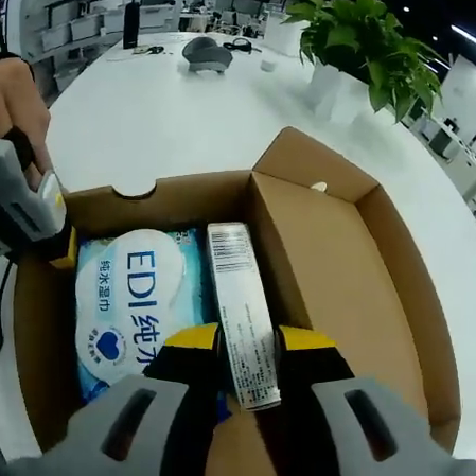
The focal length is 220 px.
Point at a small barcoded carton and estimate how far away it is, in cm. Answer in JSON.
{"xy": [238, 284], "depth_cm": 12.0}
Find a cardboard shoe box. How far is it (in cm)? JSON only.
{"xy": [344, 271], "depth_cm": 13.4}
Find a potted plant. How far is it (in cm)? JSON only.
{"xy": [384, 70], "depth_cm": 27.0}
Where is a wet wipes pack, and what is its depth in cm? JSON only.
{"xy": [138, 279], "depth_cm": 11.7}
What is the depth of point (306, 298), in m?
0.102
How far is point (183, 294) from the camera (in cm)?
12.1
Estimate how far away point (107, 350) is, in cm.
9.0
